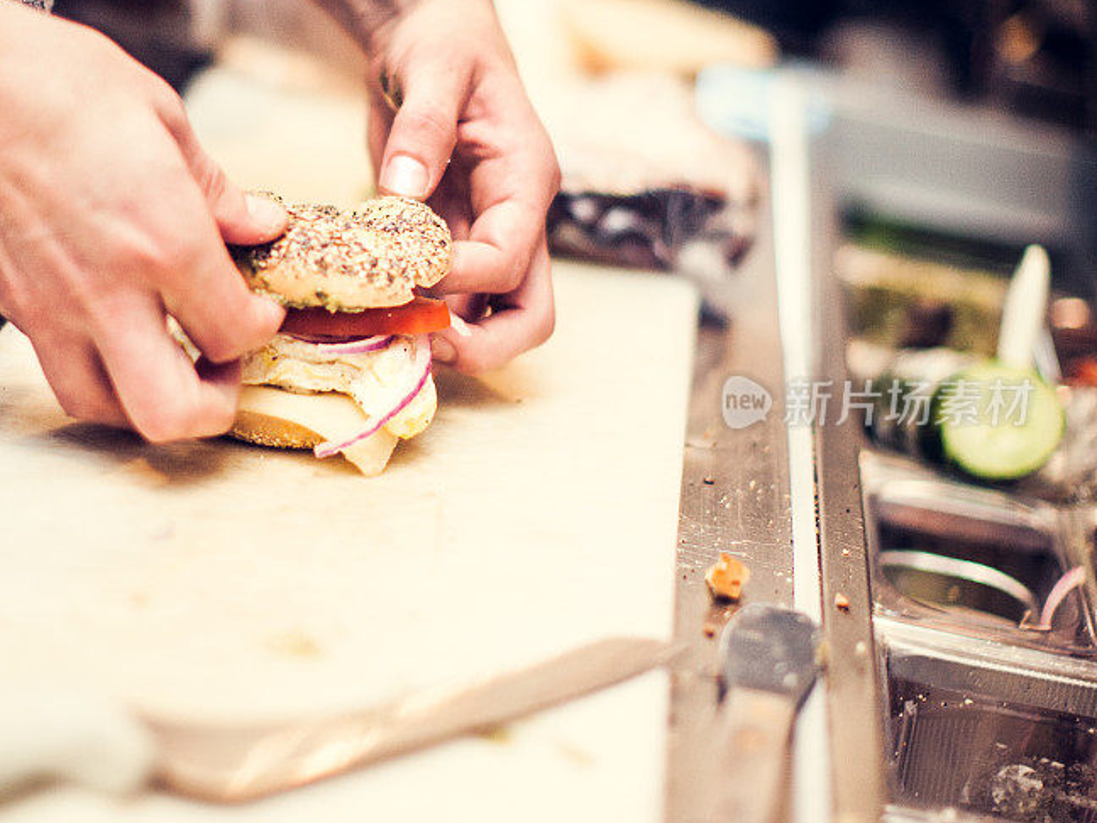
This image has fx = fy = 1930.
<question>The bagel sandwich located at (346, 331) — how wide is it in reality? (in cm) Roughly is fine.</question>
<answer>approximately 11 centimetres</answer>
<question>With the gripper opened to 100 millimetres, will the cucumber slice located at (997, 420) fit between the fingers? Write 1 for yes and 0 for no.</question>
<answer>1</answer>
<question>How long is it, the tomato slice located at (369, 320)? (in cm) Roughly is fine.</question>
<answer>approximately 7 centimetres</answer>
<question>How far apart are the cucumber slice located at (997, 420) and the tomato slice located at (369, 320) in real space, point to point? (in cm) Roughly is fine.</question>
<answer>approximately 32 centimetres</answer>
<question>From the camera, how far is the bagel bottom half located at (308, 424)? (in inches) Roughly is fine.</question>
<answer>approximately 32 inches</answer>
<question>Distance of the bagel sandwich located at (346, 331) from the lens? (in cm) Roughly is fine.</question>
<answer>approximately 81 centimetres</answer>
